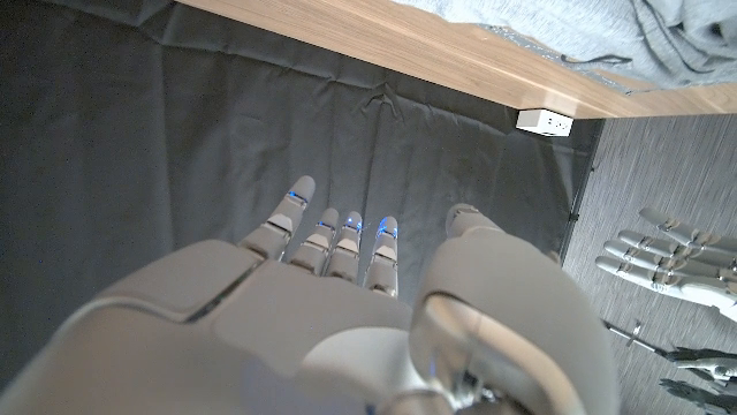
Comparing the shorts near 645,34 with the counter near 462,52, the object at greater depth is the counter.
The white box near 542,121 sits 693 millimeters from the camera.
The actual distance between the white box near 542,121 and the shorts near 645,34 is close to 522 millimeters.
